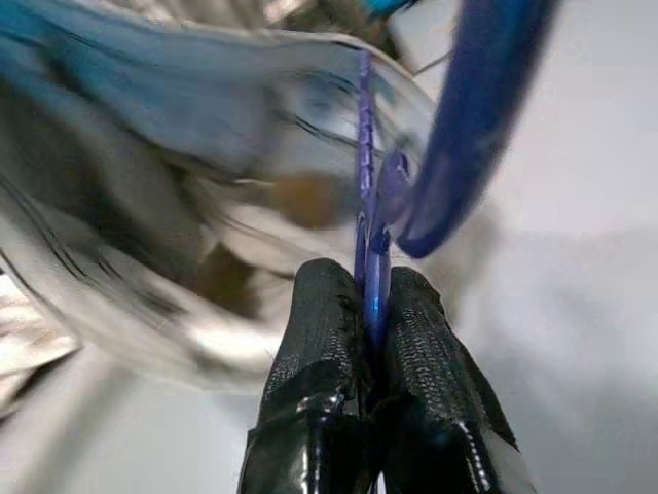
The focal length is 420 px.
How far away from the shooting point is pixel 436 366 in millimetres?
63

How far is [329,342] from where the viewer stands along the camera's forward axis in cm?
6.4

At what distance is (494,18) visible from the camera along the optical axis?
78mm

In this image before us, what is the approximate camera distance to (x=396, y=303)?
0.075 m

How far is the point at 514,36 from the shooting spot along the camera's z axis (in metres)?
0.079

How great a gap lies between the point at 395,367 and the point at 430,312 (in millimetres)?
13

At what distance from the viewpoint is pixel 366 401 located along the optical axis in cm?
6.3

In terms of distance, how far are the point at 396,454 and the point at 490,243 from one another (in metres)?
0.252

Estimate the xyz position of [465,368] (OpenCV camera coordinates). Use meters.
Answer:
(0.021, 0.020, 0.064)

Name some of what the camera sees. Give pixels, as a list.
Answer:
- thin purple plastic hanger (362, 175)

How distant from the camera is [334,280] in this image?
0.251 feet

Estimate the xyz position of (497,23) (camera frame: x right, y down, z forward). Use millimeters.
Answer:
(32, -42, 79)

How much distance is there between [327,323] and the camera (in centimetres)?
6.7

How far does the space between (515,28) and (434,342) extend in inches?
2.43
